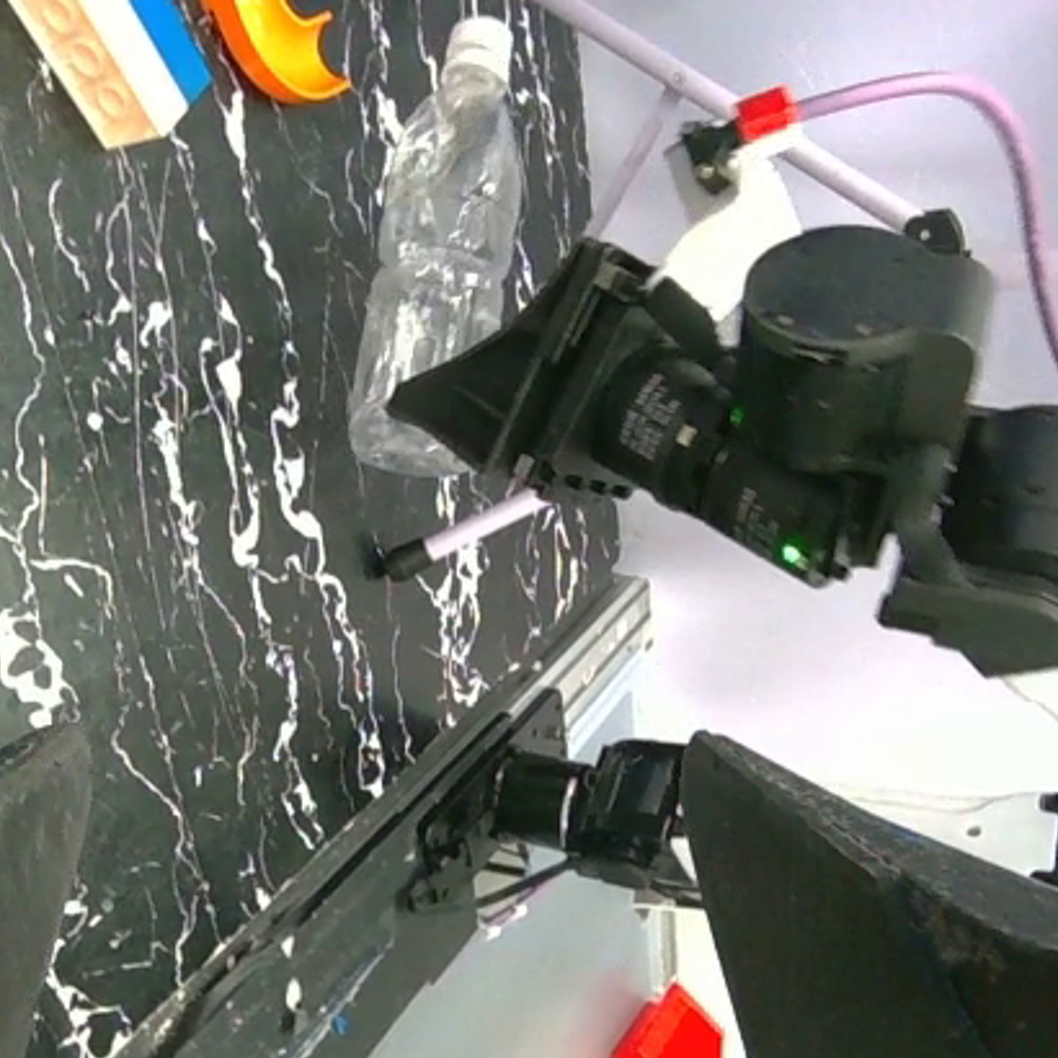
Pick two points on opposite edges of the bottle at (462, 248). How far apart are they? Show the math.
True span: about 7.1 cm
Edges: (381, 235), (511, 256)
Apparent span = sqrt((511 - 381)^2 + (256 - 235)^2) = 132 px
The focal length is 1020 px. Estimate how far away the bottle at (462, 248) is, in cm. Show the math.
Distance = focal length * true span / apparent span = 1020 * 7.1 / 132 = 54.9 cm
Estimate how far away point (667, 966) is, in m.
1.089
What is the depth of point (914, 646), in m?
0.804
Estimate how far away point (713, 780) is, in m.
0.136
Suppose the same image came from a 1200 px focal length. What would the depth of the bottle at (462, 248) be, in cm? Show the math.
Distance = focal length * true span / apparent span = 1200 * 7.1 / 132 = 64.5 cm
